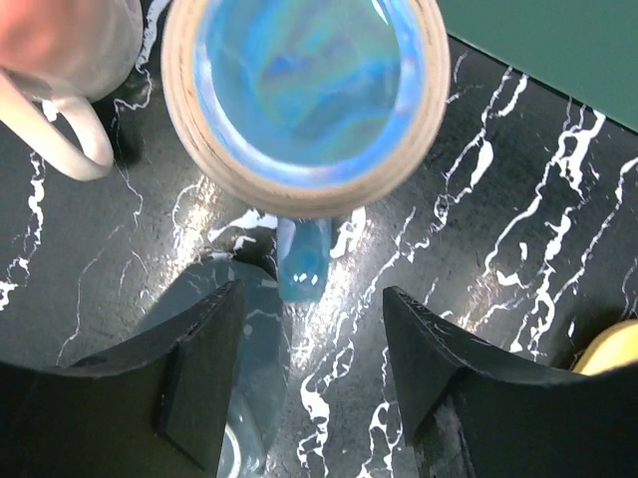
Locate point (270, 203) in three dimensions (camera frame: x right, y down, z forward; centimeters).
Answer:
(-1.5, -1.2, 11.6)

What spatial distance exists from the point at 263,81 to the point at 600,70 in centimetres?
21.6

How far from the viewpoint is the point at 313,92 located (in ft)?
0.354

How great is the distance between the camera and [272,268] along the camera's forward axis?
0.236 meters

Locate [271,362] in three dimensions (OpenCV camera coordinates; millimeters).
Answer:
(-21, 51, 165)

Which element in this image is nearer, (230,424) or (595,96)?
(230,424)

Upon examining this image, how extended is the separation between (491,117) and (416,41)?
14.0cm

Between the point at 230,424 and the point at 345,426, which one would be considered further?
the point at 345,426

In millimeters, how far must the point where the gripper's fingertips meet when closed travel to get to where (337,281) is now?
92

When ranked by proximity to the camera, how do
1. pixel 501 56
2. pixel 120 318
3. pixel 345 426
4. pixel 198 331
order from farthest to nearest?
pixel 345 426 > pixel 120 318 > pixel 501 56 > pixel 198 331

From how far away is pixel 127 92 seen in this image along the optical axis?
0.208 meters

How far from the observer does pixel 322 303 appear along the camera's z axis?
0.798ft

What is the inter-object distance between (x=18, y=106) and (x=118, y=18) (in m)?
0.061

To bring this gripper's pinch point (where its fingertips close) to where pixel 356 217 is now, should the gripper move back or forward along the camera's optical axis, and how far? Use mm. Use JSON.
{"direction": "forward", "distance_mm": 83}

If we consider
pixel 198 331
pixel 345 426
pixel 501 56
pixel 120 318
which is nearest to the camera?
pixel 198 331

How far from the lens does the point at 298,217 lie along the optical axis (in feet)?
0.394

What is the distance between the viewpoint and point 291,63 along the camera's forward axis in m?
0.105

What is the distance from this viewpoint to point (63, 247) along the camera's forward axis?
0.225 metres

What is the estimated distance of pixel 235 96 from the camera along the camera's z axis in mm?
106

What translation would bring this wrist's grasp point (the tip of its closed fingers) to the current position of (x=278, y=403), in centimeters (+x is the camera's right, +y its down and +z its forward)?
(-1.5, 4.7, 1.1)

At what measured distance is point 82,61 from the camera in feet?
0.535

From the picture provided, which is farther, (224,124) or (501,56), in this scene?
(501,56)

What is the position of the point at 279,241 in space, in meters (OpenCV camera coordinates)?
(-0.015, 0.000, 0.140)

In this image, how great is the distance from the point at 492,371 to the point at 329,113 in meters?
0.078

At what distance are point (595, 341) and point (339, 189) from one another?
0.237 m

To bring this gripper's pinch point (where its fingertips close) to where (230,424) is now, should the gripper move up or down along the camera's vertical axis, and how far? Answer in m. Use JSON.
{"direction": "down", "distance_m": 0.043}

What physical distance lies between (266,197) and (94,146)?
131 millimetres
